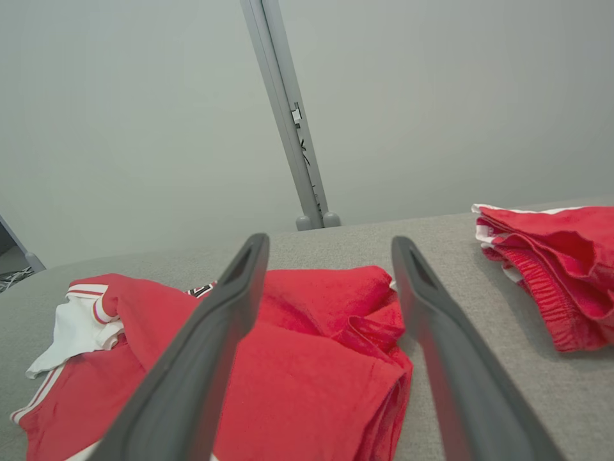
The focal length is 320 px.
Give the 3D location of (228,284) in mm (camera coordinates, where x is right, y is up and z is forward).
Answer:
(-21, -15, 87)

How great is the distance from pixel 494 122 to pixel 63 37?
2.998 feet

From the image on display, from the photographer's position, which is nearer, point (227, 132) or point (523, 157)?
point (523, 157)

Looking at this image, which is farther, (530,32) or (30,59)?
(30,59)

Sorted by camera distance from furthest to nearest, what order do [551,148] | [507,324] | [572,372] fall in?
[551,148] > [507,324] > [572,372]

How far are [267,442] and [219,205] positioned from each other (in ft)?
2.29

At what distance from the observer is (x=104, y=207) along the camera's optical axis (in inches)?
35.94

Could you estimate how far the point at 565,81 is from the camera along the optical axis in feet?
1.66

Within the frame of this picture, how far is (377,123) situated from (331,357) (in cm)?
53.5

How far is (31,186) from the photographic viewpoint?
93.4 centimetres

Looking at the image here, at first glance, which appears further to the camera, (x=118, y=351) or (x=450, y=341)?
(x=118, y=351)

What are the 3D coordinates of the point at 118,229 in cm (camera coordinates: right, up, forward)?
(-54.6, 0.3, 94.7)

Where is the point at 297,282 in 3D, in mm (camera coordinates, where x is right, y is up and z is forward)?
(-8, -42, 258)

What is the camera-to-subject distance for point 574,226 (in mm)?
242

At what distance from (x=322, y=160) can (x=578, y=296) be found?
0.57 meters

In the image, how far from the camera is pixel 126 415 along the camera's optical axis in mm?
57

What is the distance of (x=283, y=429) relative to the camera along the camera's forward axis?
0.18m

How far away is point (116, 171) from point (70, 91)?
0.20m

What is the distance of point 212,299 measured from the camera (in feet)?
0.27

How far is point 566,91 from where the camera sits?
20.10 inches

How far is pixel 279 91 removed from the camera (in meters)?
0.64

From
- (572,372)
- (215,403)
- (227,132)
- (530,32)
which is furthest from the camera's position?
(227,132)

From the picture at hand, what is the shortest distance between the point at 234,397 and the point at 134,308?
143 millimetres
